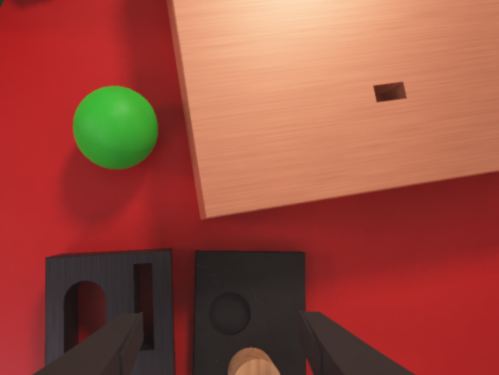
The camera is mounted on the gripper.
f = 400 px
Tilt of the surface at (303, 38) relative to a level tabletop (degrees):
0
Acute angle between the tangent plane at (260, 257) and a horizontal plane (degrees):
1
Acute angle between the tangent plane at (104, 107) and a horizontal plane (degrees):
16
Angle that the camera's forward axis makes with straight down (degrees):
11
